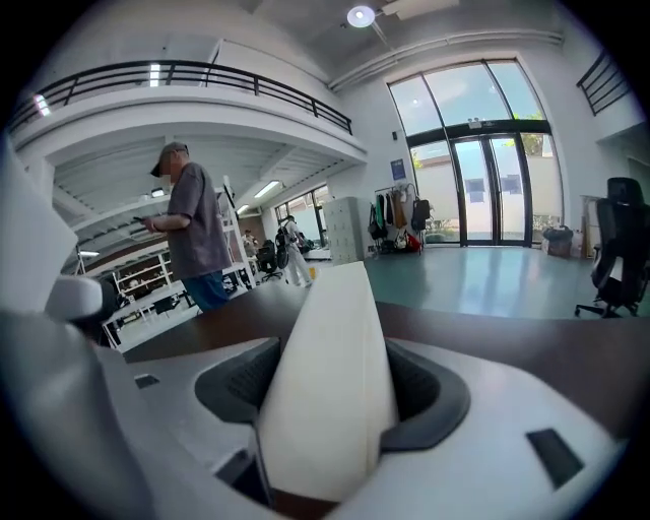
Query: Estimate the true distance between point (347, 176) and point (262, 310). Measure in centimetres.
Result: 442.2 cm
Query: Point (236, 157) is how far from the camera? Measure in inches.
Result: 92.6 in
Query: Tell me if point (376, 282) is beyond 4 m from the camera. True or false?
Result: false
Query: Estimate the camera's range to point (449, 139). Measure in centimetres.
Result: 231.2 cm
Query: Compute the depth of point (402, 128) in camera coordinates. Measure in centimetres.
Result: 273.5 cm
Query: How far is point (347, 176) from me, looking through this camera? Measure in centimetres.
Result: 395.5 cm
